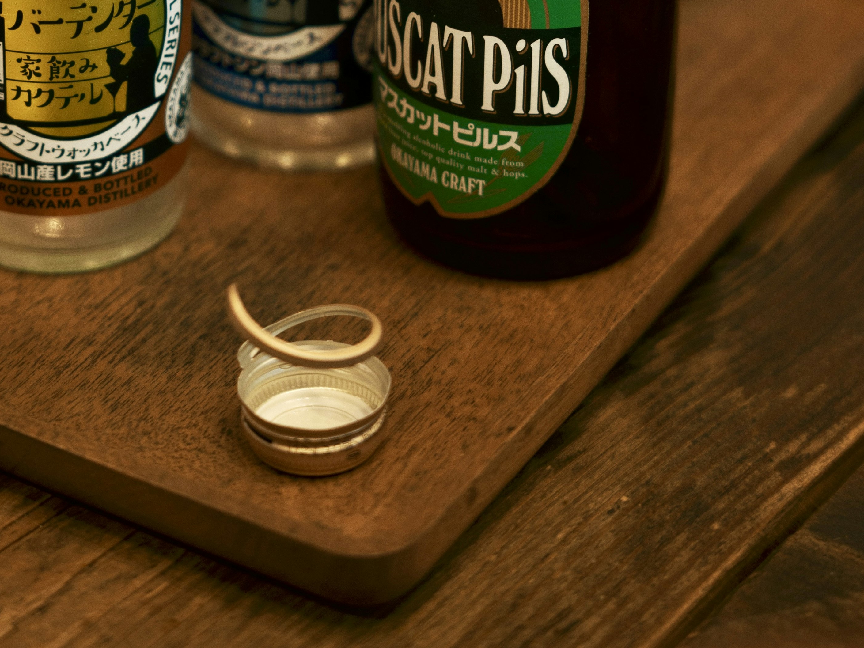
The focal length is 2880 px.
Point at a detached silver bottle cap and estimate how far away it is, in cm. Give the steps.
Location: (311, 391)
Edge pixels: (233, 285), (358, 465)
Size in the image = √((358 − 233)² + (465 − 285)²) = 219 px
Actual size ≈ 4.6 cm
Depth = focal length × actual size / size in the image = 2880 × 4.6 / 219 = 60.5 cm
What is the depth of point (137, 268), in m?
0.657
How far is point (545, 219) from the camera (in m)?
0.636
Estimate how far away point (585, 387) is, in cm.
62.6
